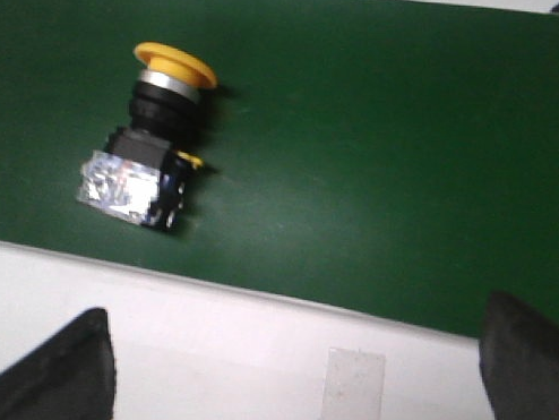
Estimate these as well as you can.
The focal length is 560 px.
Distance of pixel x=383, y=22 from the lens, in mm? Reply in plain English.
The camera sees pixel x=383, y=22 at a depth of 266 millimetres.
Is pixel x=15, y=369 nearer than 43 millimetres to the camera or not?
no
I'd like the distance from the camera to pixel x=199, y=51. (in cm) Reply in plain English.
From the viewpoint of this photo, pixel x=199, y=51 is 27.8 centimetres away.
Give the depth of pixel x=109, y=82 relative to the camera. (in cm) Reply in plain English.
Pixel x=109, y=82 appears at a camera distance of 28.2 centimetres.
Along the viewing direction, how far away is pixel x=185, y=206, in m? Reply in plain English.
From the lens, pixel x=185, y=206 is about 0.262 metres away.
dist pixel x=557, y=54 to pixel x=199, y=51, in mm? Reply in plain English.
The distance from pixel x=557, y=54 to pixel x=199, y=51 is 169 millimetres.
